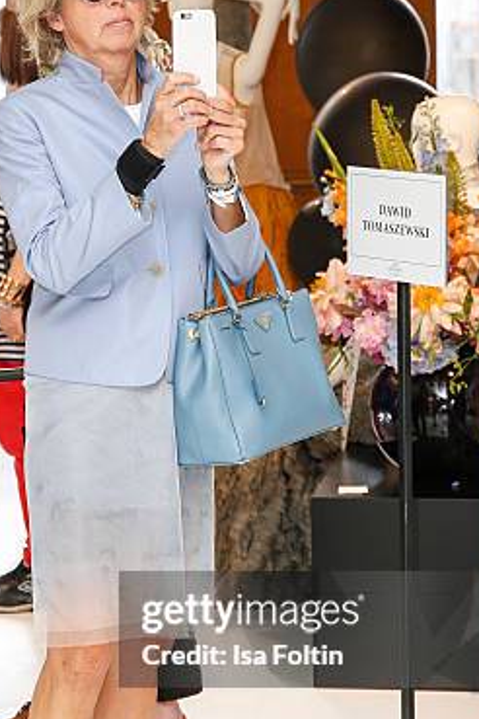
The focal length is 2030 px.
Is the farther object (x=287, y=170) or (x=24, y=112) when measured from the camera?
(x=287, y=170)

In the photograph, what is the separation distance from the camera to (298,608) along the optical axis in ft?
17.0

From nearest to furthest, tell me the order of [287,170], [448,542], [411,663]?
[411,663], [448,542], [287,170]

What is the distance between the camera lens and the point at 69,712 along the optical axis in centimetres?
296

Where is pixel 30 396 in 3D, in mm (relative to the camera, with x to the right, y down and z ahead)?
(-310, 55, 2998)

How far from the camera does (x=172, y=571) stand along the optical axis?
9.84ft

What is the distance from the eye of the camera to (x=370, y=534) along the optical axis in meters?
4.56

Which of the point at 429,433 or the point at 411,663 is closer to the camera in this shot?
the point at 411,663

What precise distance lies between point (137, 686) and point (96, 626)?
0.20 meters

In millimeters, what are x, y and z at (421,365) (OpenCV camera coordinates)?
(395, 13, 4411)

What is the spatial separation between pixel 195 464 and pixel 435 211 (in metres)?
0.77

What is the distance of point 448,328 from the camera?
14.2 feet

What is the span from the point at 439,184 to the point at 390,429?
3.84ft

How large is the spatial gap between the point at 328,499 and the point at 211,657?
0.66 meters

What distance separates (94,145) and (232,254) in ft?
0.85

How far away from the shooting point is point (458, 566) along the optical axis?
4401 millimetres

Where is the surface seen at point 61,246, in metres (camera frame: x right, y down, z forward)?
(-0.25, -0.16, 2.81)

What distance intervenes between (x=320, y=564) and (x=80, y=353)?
183 centimetres

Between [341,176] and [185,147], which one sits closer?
[185,147]

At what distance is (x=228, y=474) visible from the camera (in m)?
5.11

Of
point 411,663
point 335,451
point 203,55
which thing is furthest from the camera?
point 335,451

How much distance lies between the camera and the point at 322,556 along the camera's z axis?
461 centimetres

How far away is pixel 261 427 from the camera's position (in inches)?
117
